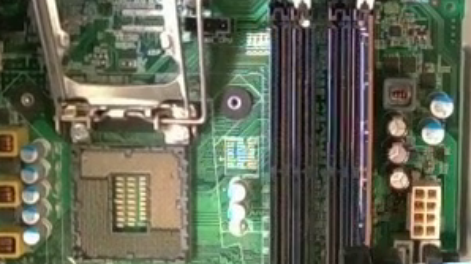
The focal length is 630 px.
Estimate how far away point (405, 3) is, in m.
0.220
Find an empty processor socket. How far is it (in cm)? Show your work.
Location: (131, 203)
Opposite edges: (76, 204), (187, 204)
Apparent size = 187 - 76 = 111 px
Actual size ≈ 4.0 cm
Depth = focal length · actual size / apparent size = 630 · 4.0 / 111 = 22.7 cm
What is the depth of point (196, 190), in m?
0.225
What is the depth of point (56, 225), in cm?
22.6
